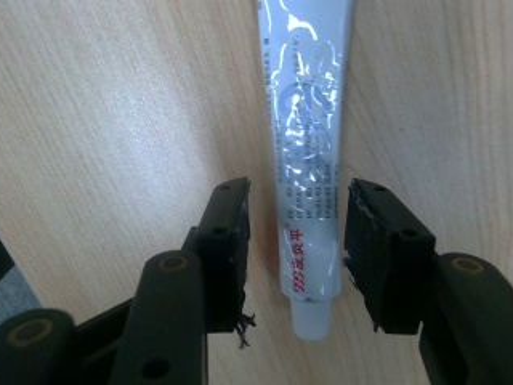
Query: Relative to the camera, what is the 3D location of the tube? Give three values in millimetres along the axes x right, y down, z forward.
Result: [12, -49, 103]
